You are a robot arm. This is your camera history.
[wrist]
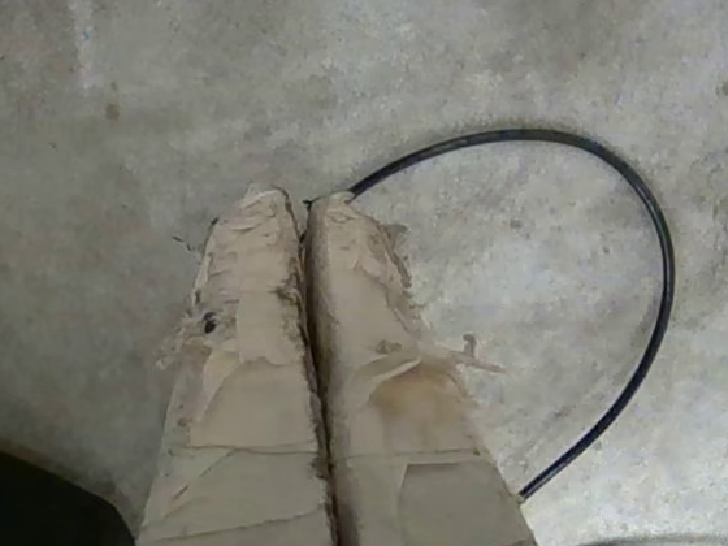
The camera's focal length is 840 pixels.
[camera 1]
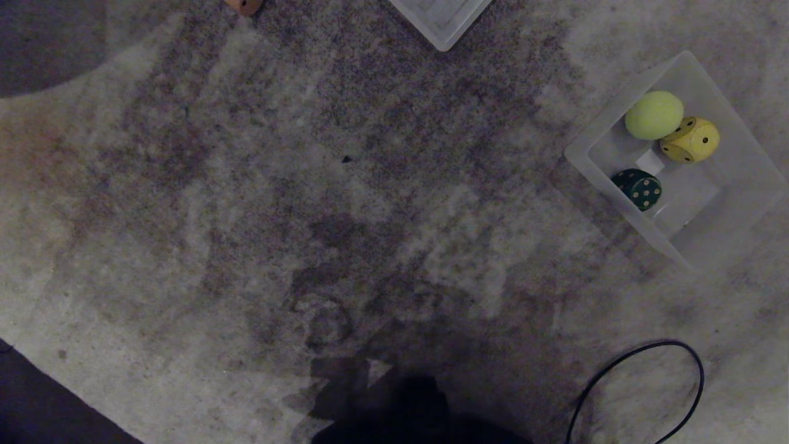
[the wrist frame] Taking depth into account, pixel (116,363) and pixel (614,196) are 280 millimeters apart.
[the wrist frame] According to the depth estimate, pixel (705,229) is 467 millimeters from the camera.
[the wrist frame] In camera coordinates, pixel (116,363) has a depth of 461 millimeters.
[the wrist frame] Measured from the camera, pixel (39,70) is 384 millimeters away.
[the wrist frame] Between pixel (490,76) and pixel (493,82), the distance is 3 millimeters.
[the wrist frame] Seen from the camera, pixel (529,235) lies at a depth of 455 millimeters.
